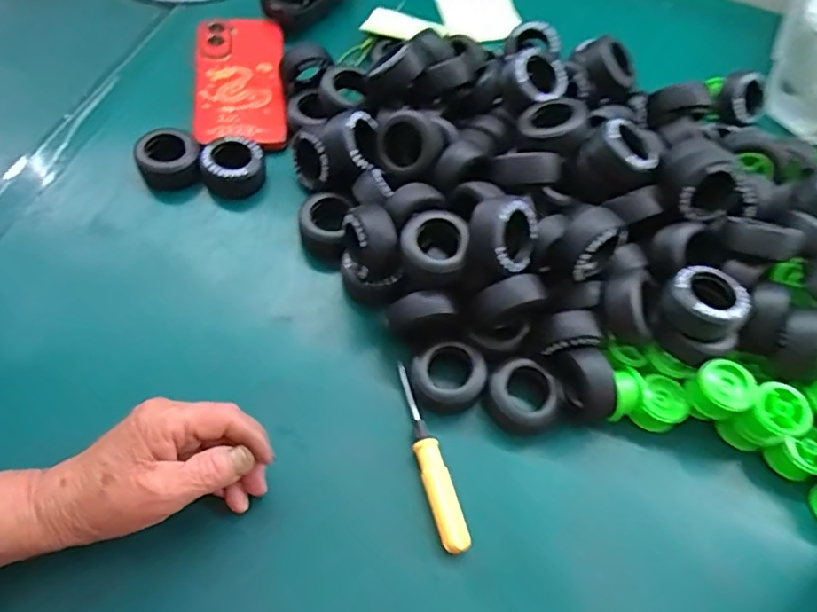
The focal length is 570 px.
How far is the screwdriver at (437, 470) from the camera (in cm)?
36.2
